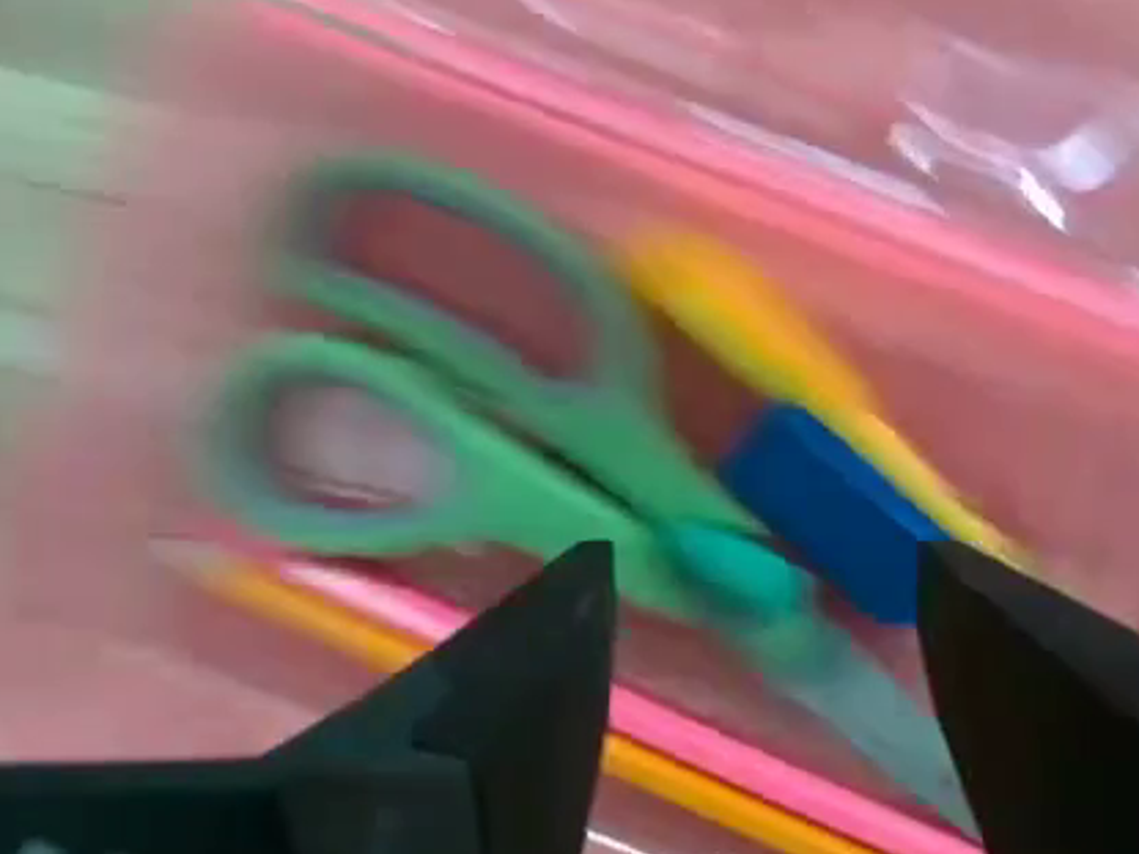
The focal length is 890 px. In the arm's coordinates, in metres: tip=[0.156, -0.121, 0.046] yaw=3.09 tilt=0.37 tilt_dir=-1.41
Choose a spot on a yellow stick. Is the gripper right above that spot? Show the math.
Yellow stick: pixel (742, 325)
Where the gripper would land: (775, 527)
Offset right in the picture ≈ -0.006 m
Offset up in the picture ≈ 0.036 m
Picture right, in the arm's axes = (cos(yaw), sin(yaw)) = (cos(3.09), sin(3.09)) = (-0.999, 0.052)
Picture up, in the arm's axes = (-sin(yaw), cos(yaw)) = (-0.052, -0.999)
Move = offset right × picture right + offset up × picture up = -0.006 × (-0.999, 0.052) + 0.036 × (-0.052, -0.999) = (0.004, -0.036) m
Target = tip + move = (0.156, -0.121) + (0.004, -0.036) = (0.160, -0.157) m
Length of the move = √(0.004² + (-0.036)²) = 0.036 m
Lined up (within 0.02 m)? 0.036 ≥ 0.02, so no
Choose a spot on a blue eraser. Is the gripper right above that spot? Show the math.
Blue eraser: pixel (835, 509)
Where the gripper would land: (775, 527)
Offset right in the picture ≈ 0.010 m
Offset up in the picture ≈ 0.004 m
Picture right, in the arm's axes = (cos(yaw), sin(yaw)) = (cos(3.09), sin(3.09)) = (-0.999, 0.052)
Picture up, in the arm's axes = (-sin(yaw), cos(yaw)) = (-0.052, -0.999)
Move = offset right × picture right + offset up × picture up = 0.010 × (-0.999, 0.052) + 0.004 × (-0.052, -0.999) = (-0.010, -0.003) m
Target = tip + move = (0.156, -0.121) + (-0.010, -0.003) = (0.146, -0.124) m
Length of the move = √((-0.010)² + (-0.003)²) = 0.010 m
Lined up (within 0.02 m)? 0.010 < 0.02, so yes
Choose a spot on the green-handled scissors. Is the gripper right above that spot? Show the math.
Green-handled scissors: pixel (443, 448)
Where the gripper would land: (775, 527)
Offset right in the picture ≈ -0.062 m
Offset up in the picture ≈ 0.013 m
Picture right, in the arm's axes = (cos(yaw), sin(yaw)) = (cos(3.09), sin(3.09)) = (-0.999, 0.052)
Picture up, in the arm's axes = (-sin(yaw), cos(yaw)) = (-0.052, -0.999)
Move = offset right × picture right + offset up × picture up = -0.062 × (-0.999, 0.052) + 0.013 × (-0.052, -0.999) = (0.061, -0.016) m
Target = tip + move = (0.156, -0.121) + (0.061, -0.016) = (0.217, -0.137) m
Length of the move = √(0.061² + (-0.016)²) = 0.063 m
Lined up (within 0.02 m)? 0.063 ≥ 0.02, so no
